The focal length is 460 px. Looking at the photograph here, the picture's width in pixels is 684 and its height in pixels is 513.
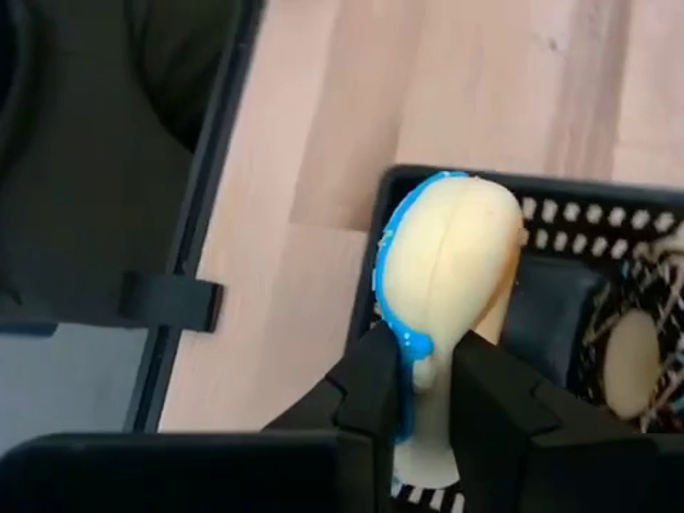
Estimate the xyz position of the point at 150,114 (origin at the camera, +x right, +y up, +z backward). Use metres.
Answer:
(-0.219, 0.163, -0.551)

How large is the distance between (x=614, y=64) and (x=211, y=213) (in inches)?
7.78

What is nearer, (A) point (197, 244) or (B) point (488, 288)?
(B) point (488, 288)

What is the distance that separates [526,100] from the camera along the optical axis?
19.8 centimetres

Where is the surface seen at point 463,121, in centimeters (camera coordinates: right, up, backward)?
(5.5, 6.0, -20.6)

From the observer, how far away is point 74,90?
521mm

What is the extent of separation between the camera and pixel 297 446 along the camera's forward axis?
36 millimetres

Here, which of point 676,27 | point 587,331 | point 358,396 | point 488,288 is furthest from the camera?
point 676,27

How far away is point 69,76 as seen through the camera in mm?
523

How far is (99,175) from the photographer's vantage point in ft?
1.657

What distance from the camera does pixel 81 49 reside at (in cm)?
53.4

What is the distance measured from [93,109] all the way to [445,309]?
547mm

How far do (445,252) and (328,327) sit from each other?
0.123 m

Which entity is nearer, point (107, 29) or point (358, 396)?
point (358, 396)

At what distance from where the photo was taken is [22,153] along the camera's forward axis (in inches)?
19.56

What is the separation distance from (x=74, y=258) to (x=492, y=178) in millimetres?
465

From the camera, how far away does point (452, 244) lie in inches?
3.72

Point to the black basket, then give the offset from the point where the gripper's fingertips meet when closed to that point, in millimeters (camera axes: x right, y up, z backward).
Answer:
[584,214], offset (63, 34, -41)

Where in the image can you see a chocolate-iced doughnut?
[669,342]
